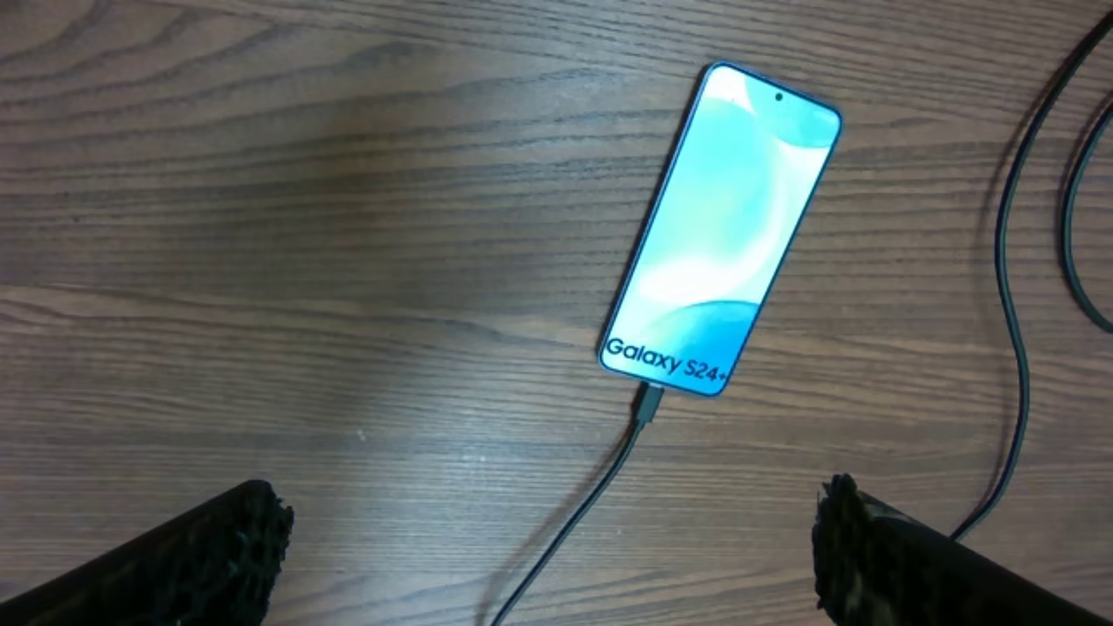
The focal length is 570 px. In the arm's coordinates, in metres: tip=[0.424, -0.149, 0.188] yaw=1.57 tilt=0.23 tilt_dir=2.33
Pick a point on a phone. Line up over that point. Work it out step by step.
Phone: at (720, 232)
Where the gripper would land: (491, 265)
Gap right in the picture: about 0.116 m
Gap up in the picture: about 0.017 m
Picture right, in the arm's axes = (cos(yaw), sin(yaw)) = (cos(1.57), sin(1.57)) = (0.001, 1.000)
Picture up, in the arm's axes = (-sin(yaw), cos(yaw)) = (-1.000, 0.001)
Move = gap right * picture right + gap up * picture up = 0.116 * (0.001, 1.000) + 0.017 * (-1.000, 0.001) = (-0.017, 0.116) m
Goal = tip + move = (0.424, -0.149) + (-0.017, 0.116) = (0.407, -0.033) m
Distance to move = sqrt((-0.017)^2 + 0.116^2) = 0.117 m
Already lined up (within 0.02 m)? 0.117 >= 0.02, so no
